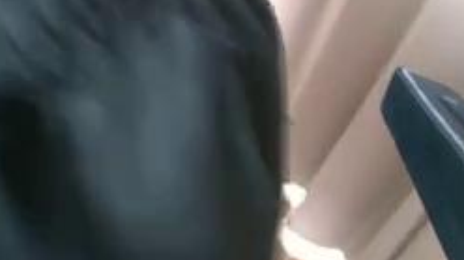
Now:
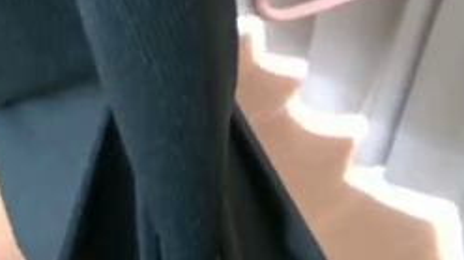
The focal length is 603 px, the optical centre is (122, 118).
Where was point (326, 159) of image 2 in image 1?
out of view
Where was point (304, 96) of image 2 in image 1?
[290, 222]
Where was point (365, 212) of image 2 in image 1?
out of view
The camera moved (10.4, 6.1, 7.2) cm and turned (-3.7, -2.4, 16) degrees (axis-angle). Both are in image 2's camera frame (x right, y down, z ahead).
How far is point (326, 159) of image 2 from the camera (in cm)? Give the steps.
Match in image 1: out of view, so can't triangulate
Depth: about 122.8 cm
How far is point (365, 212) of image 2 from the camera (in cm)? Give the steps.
Match in image 1: out of view, so can't triangulate
Depth: about 114.9 cm
